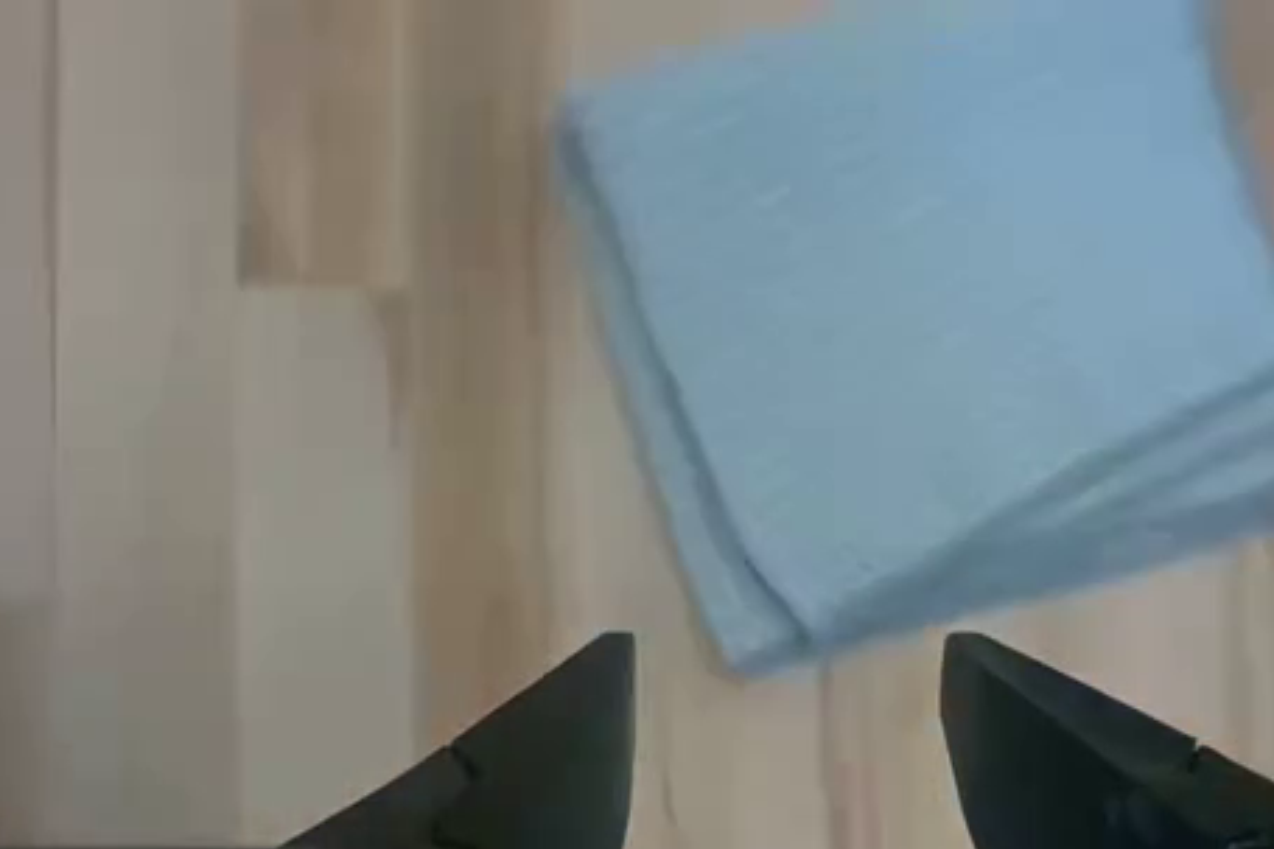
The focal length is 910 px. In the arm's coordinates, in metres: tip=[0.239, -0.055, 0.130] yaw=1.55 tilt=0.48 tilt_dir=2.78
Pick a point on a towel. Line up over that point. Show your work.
Towel: at (953, 309)
Going straight down, the gripper lands at: (658, 620)
Offset right in the image ≈ 0.088 m
Offset up in the image ≈ 0.093 m
Image right, in the arm's axes = (cos(yaw), sin(yaw)) = (cos(1.55), sin(1.55)) = (0.021, 1.000)
Image up, in the arm's axes = (-sin(yaw), cos(yaw)) = (-1.000, 0.021)
Move = offset right × image right + offset up × image up = 0.088 × (0.021, 1.000) + 0.093 × (-1.000, 0.021) = (-0.091, 0.090) m
New position = tip + move = (0.239, -0.055) + (-0.091, 0.090) = (0.148, 0.035) m
Distance to move = √((-0.091)² + 0.090²) = 0.128 m
Lined up already (within 0.02 m)? 0.128 ≥ 0.02, so no
